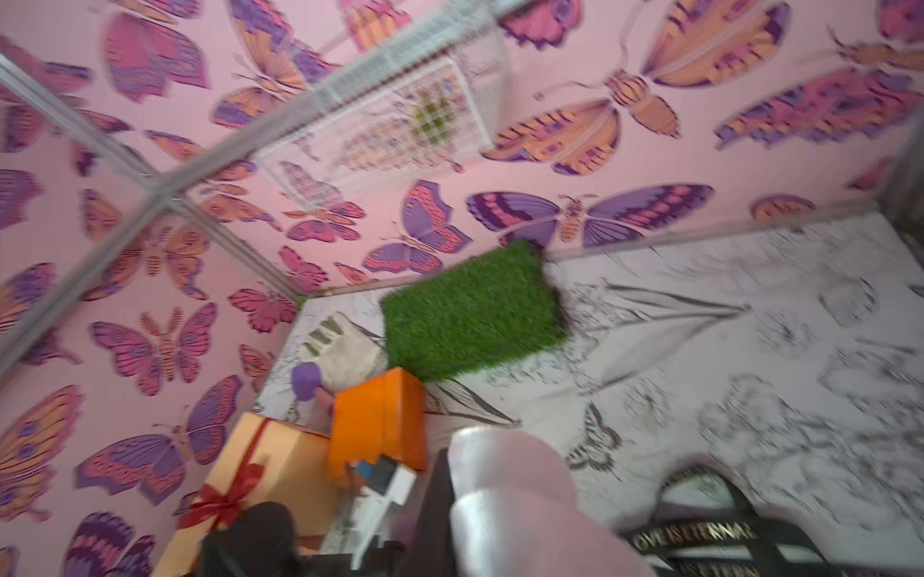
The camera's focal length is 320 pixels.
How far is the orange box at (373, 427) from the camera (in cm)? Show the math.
Physical span ~ 14.7 cm
Opposite edges: (332, 430), (423, 425)
Span in pixels = sqrt((423 - 332)**2 + (430 - 425)**2) = 91 px
Distance from the camera = focal length * physical span / span in pixels = 320 * 14.7 / 91 = 51.7 cm
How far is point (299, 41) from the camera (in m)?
0.445
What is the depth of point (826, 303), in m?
0.392
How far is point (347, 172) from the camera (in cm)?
59.5
